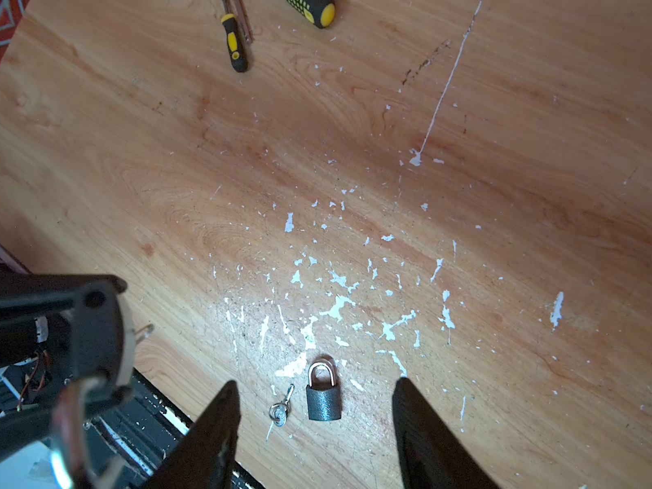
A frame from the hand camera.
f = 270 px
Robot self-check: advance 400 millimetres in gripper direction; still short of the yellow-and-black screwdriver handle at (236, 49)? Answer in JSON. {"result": false}
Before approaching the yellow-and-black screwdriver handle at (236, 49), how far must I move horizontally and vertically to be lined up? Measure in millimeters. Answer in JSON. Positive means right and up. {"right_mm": -86, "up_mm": 123}
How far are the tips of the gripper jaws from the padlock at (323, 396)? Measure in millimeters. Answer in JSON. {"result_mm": 191}
